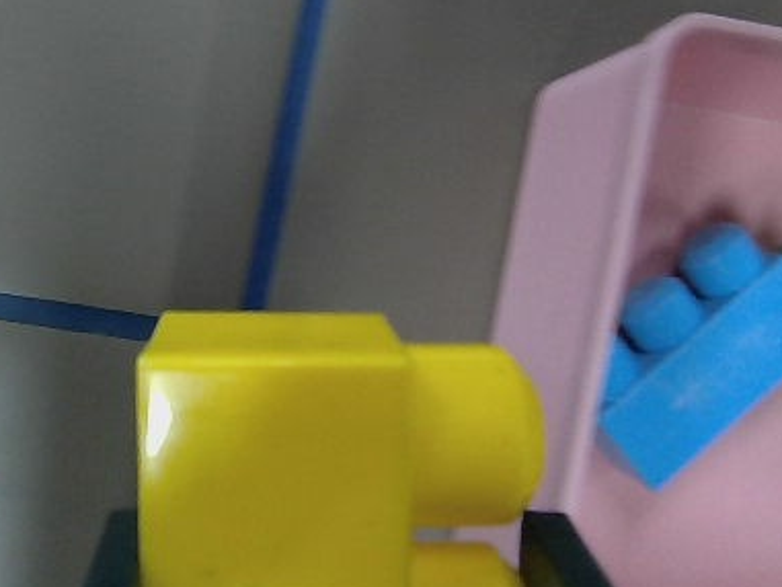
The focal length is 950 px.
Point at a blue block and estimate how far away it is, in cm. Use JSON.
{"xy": [750, 337], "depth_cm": 36.2}
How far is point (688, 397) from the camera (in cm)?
36.0
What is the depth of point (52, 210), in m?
0.361
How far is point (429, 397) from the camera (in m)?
0.142
